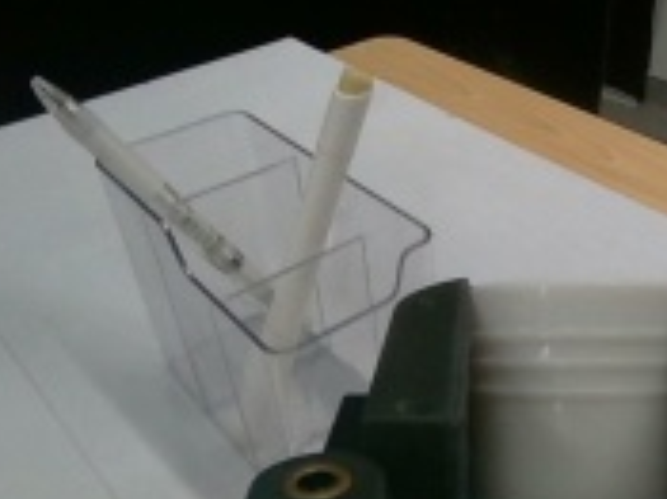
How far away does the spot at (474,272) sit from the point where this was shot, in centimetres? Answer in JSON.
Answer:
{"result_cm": 40.5}
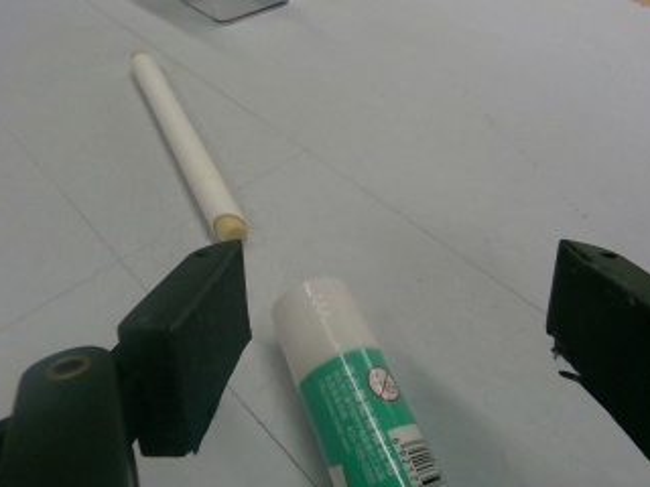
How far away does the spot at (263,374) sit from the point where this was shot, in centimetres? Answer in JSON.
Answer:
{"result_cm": 13.9}
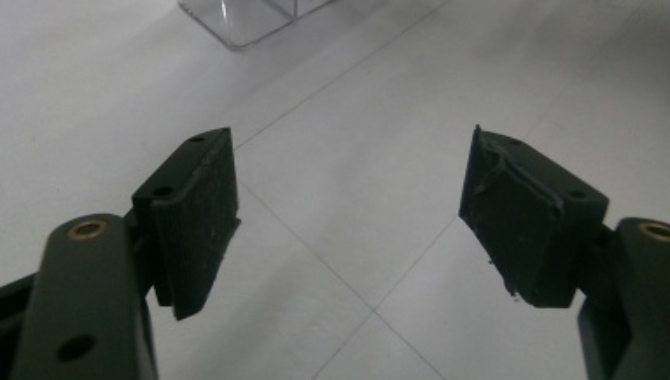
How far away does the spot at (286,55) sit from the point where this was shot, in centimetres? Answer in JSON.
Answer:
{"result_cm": 20.7}
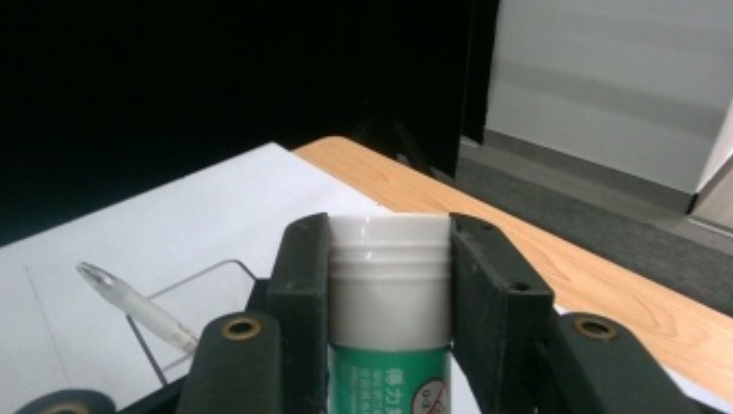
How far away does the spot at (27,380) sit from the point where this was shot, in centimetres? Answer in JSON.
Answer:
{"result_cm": 30.6}
